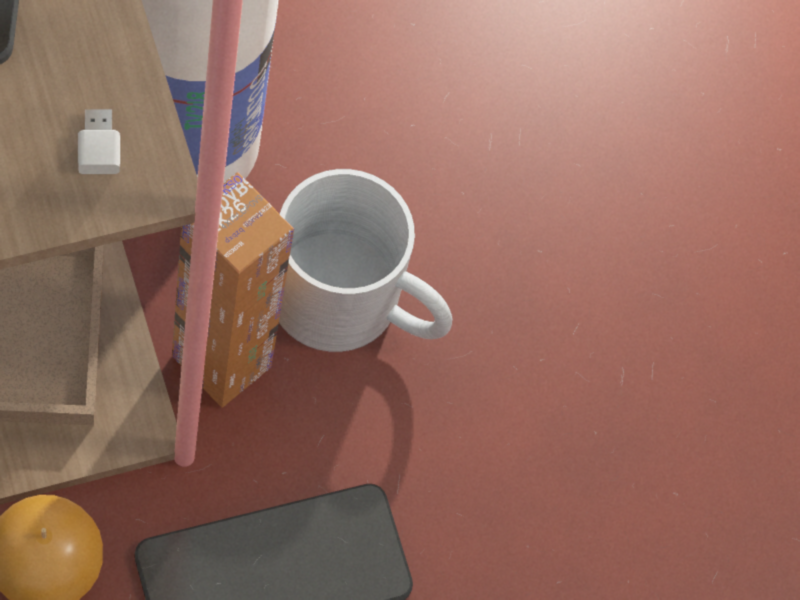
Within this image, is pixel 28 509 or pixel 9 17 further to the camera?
pixel 28 509

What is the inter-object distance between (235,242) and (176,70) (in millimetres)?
120

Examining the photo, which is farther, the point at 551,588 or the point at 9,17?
the point at 551,588

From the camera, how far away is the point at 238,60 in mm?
1406

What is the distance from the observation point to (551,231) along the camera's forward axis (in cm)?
157.3

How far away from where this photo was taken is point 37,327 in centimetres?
149.8

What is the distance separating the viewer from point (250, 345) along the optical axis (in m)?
1.45

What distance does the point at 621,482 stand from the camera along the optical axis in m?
1.51

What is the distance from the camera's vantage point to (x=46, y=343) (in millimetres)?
1495

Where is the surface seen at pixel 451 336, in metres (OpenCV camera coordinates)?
(0.030, 0.021, 1.538)

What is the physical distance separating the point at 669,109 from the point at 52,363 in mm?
414

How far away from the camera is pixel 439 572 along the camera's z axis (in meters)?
1.48

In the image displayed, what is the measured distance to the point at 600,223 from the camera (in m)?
1.58

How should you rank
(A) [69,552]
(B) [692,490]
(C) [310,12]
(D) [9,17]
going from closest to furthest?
(D) [9,17]
(A) [69,552]
(B) [692,490]
(C) [310,12]

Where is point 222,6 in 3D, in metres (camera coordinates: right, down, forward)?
(-0.068, -0.113, 1.011)

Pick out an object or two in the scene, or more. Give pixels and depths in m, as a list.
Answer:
- mug (352, 252): 1.549 m
- phone (284, 553): 1.466 m

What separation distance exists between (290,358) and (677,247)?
9.69 inches

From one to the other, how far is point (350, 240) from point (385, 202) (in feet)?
0.22
